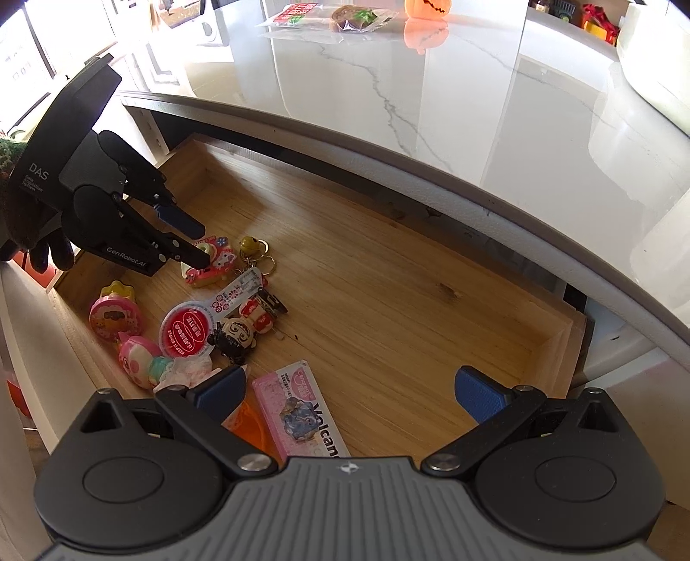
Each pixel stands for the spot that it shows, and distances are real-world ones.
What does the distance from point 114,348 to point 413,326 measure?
0.284m

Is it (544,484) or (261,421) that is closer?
(544,484)

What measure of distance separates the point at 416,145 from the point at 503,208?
44mm

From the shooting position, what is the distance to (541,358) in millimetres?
214

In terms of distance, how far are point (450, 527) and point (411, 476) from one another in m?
0.015

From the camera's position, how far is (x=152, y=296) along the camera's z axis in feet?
0.925

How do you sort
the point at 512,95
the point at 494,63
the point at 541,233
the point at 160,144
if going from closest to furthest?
the point at 541,233 < the point at 512,95 < the point at 494,63 < the point at 160,144

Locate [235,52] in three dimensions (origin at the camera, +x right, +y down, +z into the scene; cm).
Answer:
(-9.4, -19.6, 19.4)

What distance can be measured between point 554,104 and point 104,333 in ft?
1.331

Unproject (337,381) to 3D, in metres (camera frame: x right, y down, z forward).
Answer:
(-0.010, 0.069, 0.244)

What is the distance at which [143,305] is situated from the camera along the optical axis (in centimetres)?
27.7

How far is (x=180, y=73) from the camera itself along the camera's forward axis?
0.188 m

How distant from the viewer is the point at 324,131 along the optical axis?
0.130 m

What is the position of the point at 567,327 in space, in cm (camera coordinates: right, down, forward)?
(15.5, 2.5, 19.2)

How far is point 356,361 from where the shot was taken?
0.251 metres

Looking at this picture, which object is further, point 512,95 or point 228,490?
point 512,95

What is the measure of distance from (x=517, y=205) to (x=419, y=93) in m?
0.085

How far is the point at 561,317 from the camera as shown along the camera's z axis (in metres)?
0.193

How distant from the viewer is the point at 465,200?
0.116 metres

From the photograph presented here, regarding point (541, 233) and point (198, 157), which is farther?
point (198, 157)

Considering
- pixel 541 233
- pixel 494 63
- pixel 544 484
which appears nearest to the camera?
pixel 544 484

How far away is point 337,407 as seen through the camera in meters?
0.235

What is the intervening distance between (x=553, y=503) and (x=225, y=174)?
0.370 m
